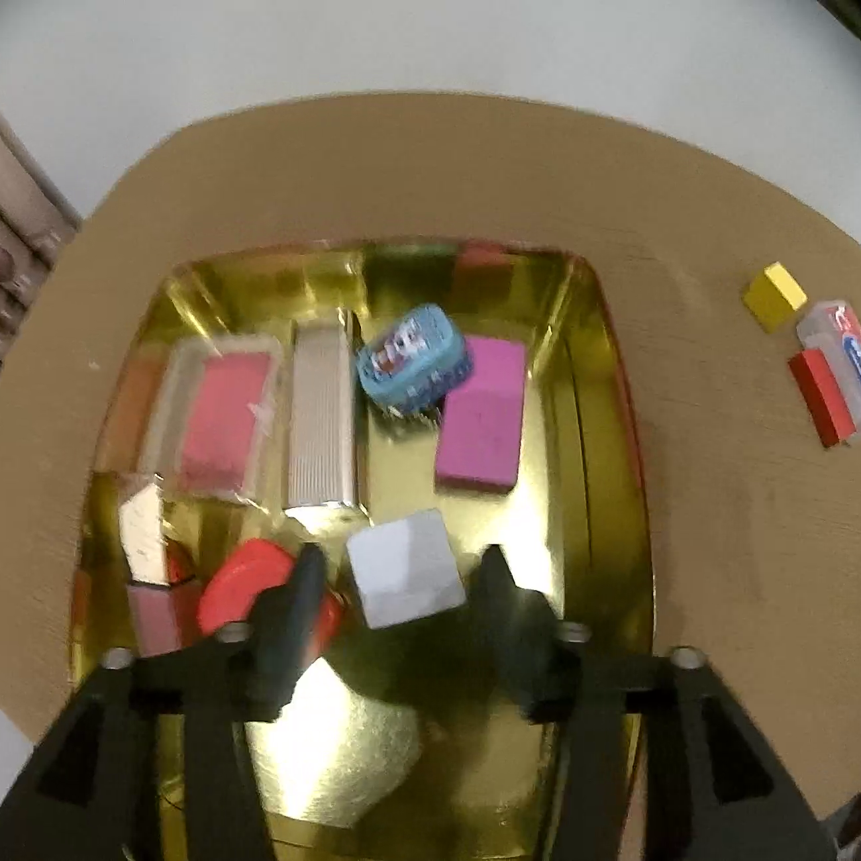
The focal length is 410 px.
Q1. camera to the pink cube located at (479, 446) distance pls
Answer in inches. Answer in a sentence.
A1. Seen from the camera, the pink cube located at (479, 446) lies at a depth of 6 in.

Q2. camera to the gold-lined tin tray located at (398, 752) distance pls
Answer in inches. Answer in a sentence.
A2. Seen from the camera, the gold-lined tin tray located at (398, 752) lies at a depth of 5 in.

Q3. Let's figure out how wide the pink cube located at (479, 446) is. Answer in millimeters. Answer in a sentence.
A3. The width of the pink cube located at (479, 446) is 28 mm.

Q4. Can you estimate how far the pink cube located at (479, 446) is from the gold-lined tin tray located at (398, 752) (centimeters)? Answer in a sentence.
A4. The direct distance between the gold-lined tin tray located at (398, 752) and the pink cube located at (479, 446) works out to 12 cm.

